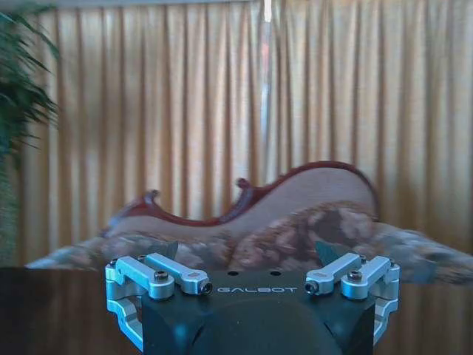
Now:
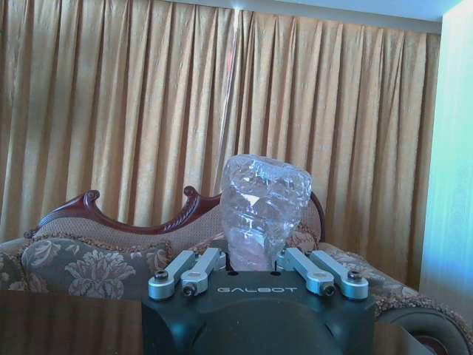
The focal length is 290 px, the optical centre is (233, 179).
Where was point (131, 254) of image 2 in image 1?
[196, 245]
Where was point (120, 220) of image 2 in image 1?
[177, 215]
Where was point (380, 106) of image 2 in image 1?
[427, 77]
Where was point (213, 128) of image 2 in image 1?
[255, 120]
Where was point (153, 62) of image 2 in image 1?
[192, 63]
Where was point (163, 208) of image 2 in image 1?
[215, 200]
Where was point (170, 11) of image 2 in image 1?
[203, 12]
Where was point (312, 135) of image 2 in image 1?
[356, 116]
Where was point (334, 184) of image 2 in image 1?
[383, 163]
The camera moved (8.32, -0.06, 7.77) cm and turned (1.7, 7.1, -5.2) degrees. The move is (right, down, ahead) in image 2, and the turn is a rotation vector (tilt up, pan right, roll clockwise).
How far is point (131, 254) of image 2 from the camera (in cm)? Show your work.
In image 1: (196, 245)
Lens distortion: small
Without the rotation = (196, 245) rotated by (-1.7, -7.1, 5.2) degrees = (152, 250)
Parallax in x = 152 - 131 = 21 px
Pixels from centre = 152 - 233 = -81 px
Depth = (focal length · move right - pixels from centre · move ahead) / parallax = (290 · 8.32 - (-81) · 7.77) / 21 = (2412.8 - (-629.37)) / 21 = 3042.17 / 21 = 144.9 cm
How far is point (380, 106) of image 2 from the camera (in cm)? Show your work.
In image 1: (427, 77)
Lens distortion: small
Without the rotation = (427, 77) rotated by (-1.7, -7.1, 5.2) degrees = (385, 108)
Parallax in x = 385 - 380 = 5 px, too small to triangulate
Depth by eye ≈ 229.1 cm
